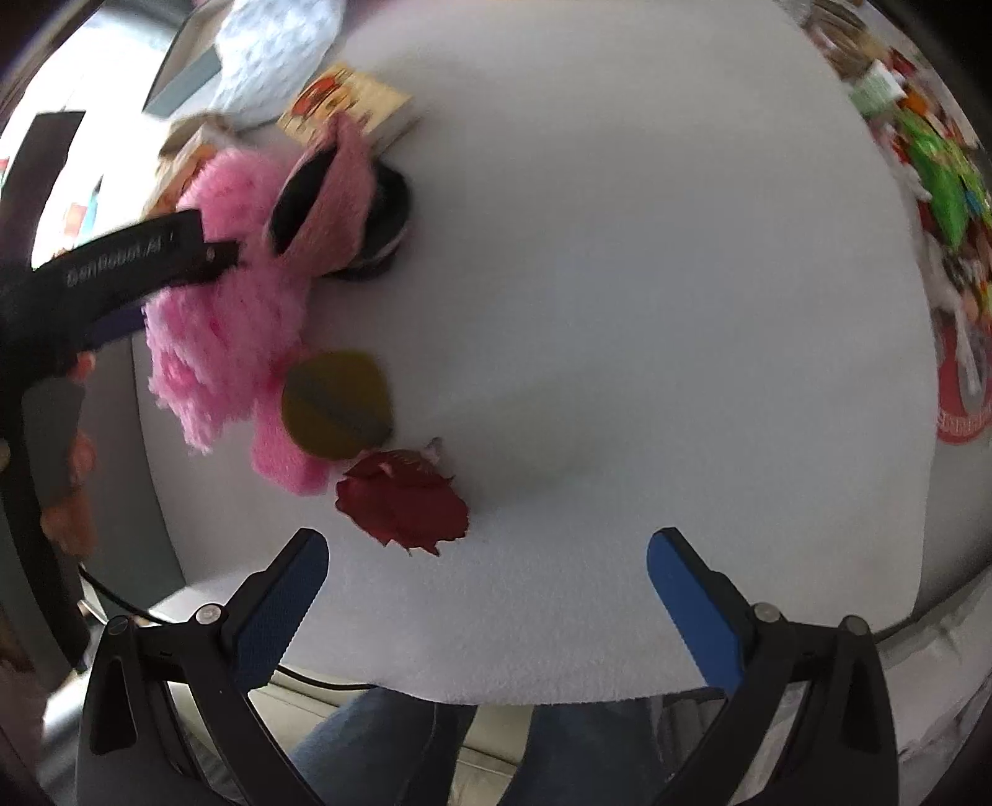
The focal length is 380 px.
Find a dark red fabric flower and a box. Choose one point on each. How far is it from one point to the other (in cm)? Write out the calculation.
Dark red fabric flower: pixel (394, 493), depth: about 15.1 cm
Box: pixel (384, 113), depth: about 13.6 cm
Offset across the image: about 18.3 cm
Depth offset = 15.1 - 13.6 = 1.5 cm
Total distance = sqrt(offset across the image^2 + depth offset^2) = sqrt(18.3^2 + 1.5^2) = 18.4 cm
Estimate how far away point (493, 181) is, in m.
0.15
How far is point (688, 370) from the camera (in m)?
0.15
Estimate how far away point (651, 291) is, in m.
0.15
